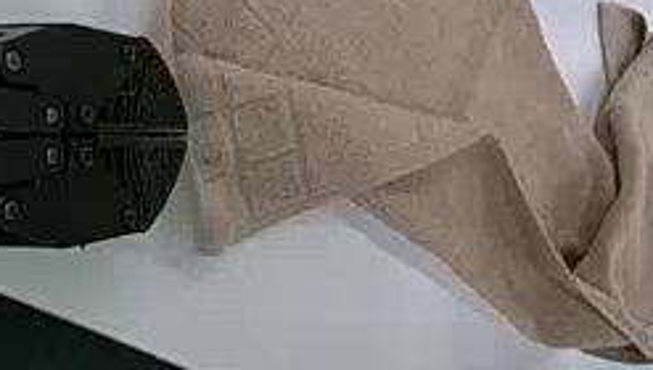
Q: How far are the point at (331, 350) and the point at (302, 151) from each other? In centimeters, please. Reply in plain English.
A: The distance is about 10.2 cm.
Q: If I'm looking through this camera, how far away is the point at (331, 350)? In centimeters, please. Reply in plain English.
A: Roughly 29.7 cm.
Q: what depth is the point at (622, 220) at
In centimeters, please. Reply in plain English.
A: The point at (622, 220) sits about 44.8 cm away.
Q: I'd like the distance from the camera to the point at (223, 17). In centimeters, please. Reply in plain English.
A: About 25.9 cm.
